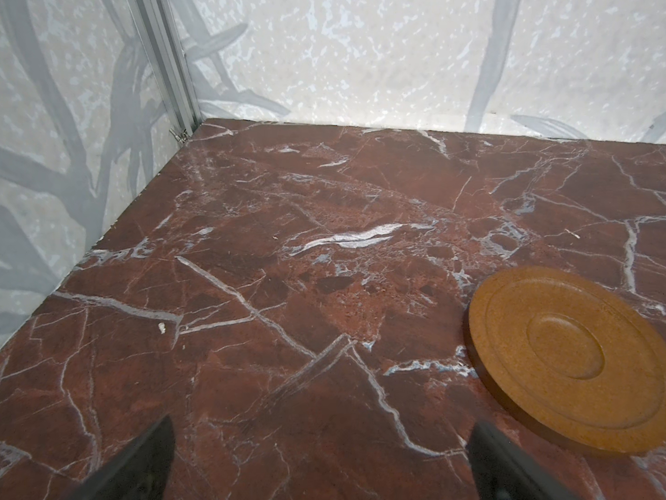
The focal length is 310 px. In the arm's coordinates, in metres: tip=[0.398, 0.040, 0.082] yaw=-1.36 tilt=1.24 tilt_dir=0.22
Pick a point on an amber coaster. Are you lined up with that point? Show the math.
Amber coaster: pixel (577, 359)
Where the gripper would land, going straight down: (324, 493)
Gap right in the image ≈ 0.149 m
Gap up in the image ≈ 0.056 m
Image right, in the arm's axes = (cos(yaw), sin(yaw)) = (cos(-1.36), sin(-1.36)) = (0.209, -0.978)
Image up, in the arm's axes = (-sin(yaw), cos(yaw)) = (0.978, 0.209)
Move = gap right * image right + gap up * image up = 0.149 * (0.209, -0.978) + 0.056 * (0.978, 0.209) = (0.086, -0.134) m
Goal = tip + move = (0.398, 0.040) + (0.086, -0.134) = (0.484, -0.094) m
Distance to move = sqrt(0.086^2 + (-0.134)^2) = 0.159 m
Lined up (within 0.02 m)? 0.159 >= 0.02, so no
